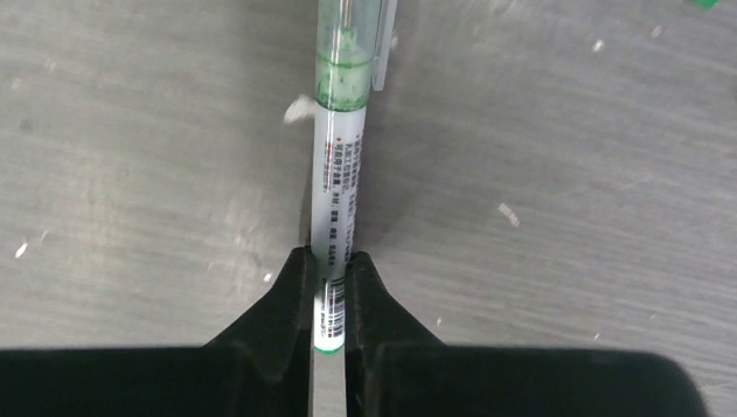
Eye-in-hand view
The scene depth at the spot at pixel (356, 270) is 122 mm.
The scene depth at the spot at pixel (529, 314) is 176 mm.
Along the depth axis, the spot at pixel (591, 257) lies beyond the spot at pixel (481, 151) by 26 mm.
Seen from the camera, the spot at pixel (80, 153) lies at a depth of 130 mm.
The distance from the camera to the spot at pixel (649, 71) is 117 mm.
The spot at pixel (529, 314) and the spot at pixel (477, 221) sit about 49 mm from each other.
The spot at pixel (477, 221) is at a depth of 147 mm.
